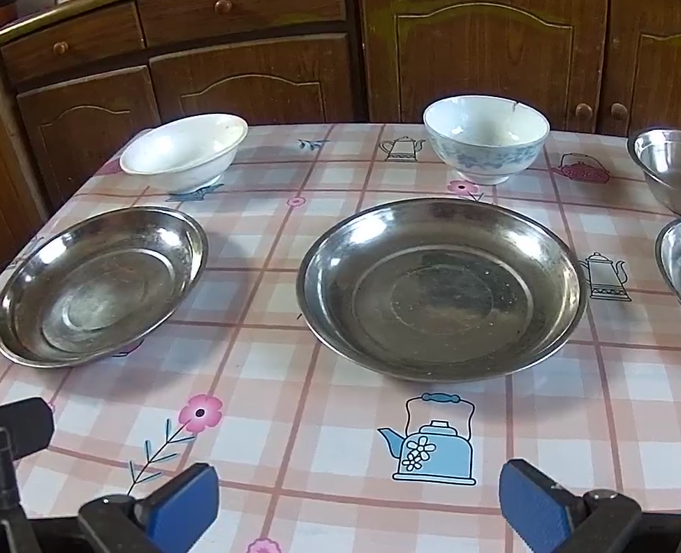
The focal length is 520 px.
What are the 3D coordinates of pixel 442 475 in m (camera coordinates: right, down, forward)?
(0.059, 0.114, 0.281)

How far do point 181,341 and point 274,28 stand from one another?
60.9cm

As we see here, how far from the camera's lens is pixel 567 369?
0.331 m

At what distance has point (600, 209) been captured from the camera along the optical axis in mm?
488

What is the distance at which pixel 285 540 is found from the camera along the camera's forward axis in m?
0.260

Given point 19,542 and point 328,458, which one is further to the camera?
point 328,458

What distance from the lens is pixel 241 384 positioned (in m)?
0.358

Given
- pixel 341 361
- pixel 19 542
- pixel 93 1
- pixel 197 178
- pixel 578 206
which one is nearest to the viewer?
pixel 19 542

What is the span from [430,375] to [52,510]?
0.267 metres

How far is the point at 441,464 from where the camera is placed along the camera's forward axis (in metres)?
0.288

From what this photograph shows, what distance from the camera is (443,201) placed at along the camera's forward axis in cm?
46.2

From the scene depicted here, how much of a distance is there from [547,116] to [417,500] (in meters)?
0.689

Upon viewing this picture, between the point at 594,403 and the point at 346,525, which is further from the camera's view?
the point at 594,403

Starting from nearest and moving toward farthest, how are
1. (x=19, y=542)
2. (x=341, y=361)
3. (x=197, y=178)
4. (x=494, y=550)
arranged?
(x=19, y=542), (x=494, y=550), (x=341, y=361), (x=197, y=178)

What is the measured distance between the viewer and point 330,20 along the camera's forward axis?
76.8cm

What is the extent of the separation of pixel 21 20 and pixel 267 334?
0.986m

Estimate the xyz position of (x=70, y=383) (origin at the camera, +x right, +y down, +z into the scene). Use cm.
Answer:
(-21.9, 8.0, 37.3)

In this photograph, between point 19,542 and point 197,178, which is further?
point 197,178

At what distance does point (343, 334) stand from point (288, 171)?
0.288 m

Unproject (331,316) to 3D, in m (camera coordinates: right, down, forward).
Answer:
(-0.007, 0.029, 0.380)

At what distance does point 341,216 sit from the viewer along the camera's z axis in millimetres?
508

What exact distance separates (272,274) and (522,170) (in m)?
0.269

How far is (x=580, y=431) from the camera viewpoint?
0.291 m
